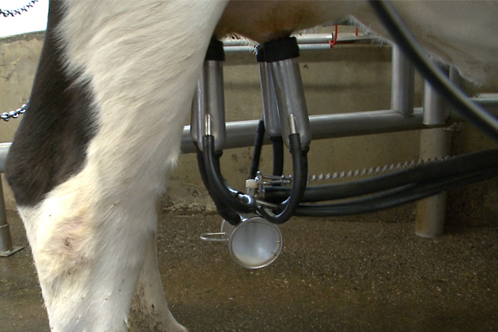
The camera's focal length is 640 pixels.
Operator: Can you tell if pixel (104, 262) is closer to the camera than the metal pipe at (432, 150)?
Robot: Yes.
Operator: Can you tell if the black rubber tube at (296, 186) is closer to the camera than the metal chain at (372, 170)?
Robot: Yes.
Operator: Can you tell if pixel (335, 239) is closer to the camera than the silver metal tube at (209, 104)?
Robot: No.
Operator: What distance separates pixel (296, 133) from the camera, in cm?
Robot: ~101.8 centimeters.
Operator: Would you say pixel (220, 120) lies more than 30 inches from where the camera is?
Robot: Yes.
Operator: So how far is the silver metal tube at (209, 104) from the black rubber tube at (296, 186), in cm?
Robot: ~19.4 centimeters.
